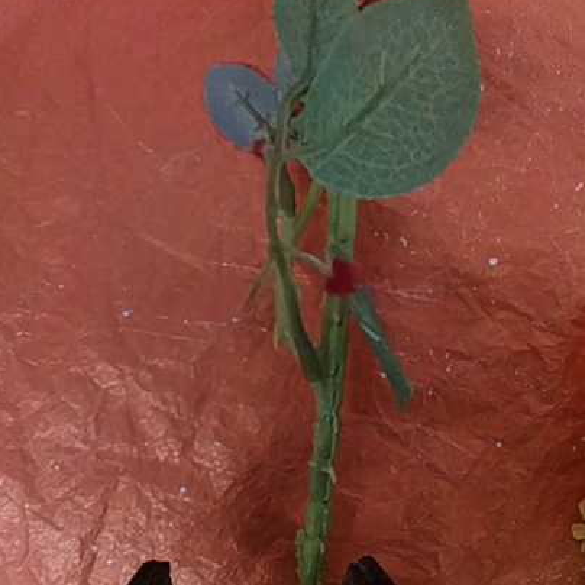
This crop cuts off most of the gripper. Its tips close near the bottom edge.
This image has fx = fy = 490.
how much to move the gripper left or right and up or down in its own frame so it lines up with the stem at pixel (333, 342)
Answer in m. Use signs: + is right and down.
0.015, -0.043
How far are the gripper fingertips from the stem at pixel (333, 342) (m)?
0.052
